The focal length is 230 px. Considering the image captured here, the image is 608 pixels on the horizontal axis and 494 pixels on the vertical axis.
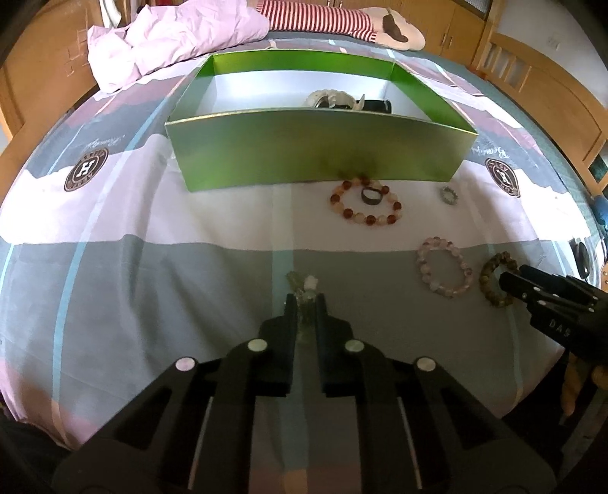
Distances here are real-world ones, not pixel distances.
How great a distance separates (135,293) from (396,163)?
0.774ft

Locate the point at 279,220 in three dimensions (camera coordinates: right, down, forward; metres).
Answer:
(-0.019, -0.016, 0.176)

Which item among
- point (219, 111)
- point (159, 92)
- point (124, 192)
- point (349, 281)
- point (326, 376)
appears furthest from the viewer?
point (159, 92)

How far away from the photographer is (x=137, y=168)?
0.190 meters

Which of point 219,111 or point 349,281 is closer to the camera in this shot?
point 349,281

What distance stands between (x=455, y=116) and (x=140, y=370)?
35.5 cm

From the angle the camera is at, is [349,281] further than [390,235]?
No

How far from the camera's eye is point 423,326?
0.141m

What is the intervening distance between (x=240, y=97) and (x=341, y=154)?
21.0 centimetres

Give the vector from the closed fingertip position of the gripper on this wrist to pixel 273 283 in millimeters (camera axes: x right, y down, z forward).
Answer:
(-20, -7, 20)

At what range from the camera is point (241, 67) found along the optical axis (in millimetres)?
246

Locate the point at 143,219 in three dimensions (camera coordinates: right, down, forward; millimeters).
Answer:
(-134, -18, 161)

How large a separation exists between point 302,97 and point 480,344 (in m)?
0.356

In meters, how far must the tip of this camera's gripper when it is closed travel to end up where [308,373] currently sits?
0.044

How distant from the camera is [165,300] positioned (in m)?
0.133

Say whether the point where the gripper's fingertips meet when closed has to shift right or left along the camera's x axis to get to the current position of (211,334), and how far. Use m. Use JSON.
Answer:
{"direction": "left", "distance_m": 0.057}

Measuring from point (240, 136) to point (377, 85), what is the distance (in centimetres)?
27.6

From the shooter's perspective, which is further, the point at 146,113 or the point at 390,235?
the point at 146,113

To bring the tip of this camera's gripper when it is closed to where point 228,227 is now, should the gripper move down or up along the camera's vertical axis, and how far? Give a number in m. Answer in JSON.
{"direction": "up", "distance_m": 0.045}

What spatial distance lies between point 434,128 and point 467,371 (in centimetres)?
19.5

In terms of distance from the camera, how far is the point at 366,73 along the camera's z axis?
0.276 meters

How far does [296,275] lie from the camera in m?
0.154

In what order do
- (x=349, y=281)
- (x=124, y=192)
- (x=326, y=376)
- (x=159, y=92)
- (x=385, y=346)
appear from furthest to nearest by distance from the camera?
1. (x=159, y=92)
2. (x=124, y=192)
3. (x=349, y=281)
4. (x=385, y=346)
5. (x=326, y=376)

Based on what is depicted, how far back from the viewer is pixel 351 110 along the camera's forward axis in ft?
0.465

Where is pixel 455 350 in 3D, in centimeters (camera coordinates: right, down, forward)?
(11.1, 8.0, 13.2)

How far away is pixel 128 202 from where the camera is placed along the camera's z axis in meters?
0.169

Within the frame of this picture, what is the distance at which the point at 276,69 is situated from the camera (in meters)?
0.258
